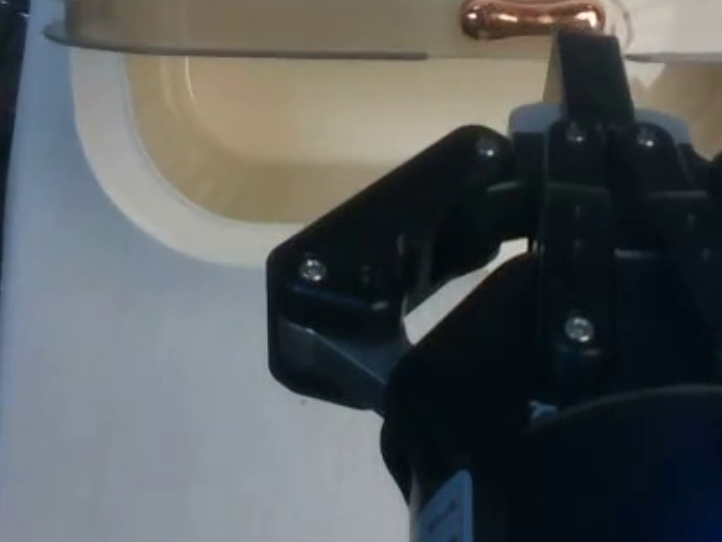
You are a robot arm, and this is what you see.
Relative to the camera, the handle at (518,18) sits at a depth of 33 centimetres.
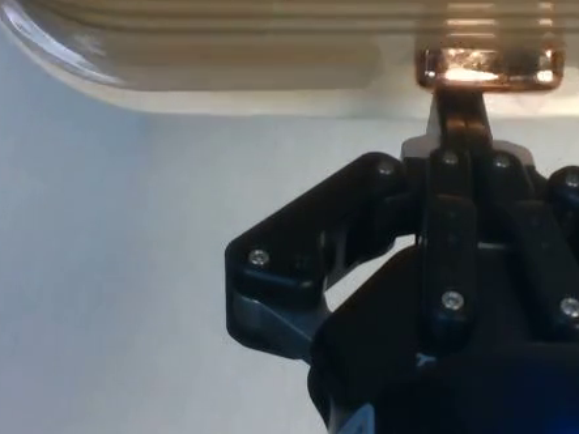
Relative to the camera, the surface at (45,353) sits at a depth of 54 centimetres.
